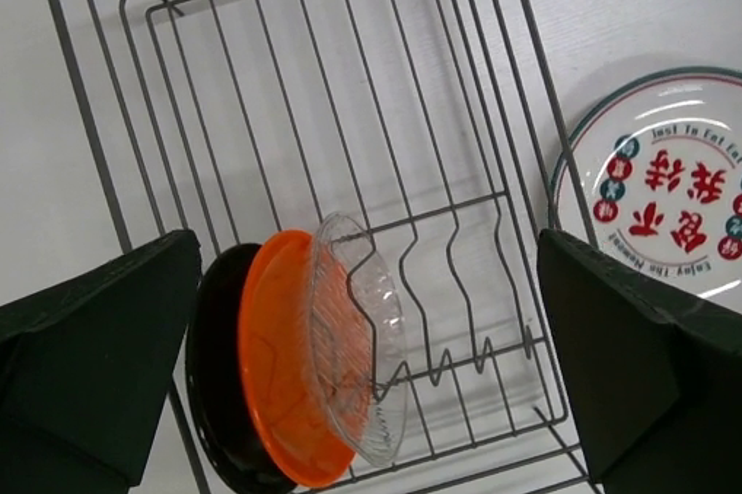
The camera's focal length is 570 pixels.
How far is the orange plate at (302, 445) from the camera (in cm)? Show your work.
Actual size ~ 13.1 cm
Edge pixels: (263, 244), (311, 485)
Size in the image = sqrt((311 - 263)**2 + (485 - 244)**2) = 246 px
Distance from the camera = focal length * actual size / size in the image = 570 * 13.1 / 246 = 30.4 cm
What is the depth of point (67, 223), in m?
0.416
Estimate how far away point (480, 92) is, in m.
0.420
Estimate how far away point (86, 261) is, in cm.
41.8
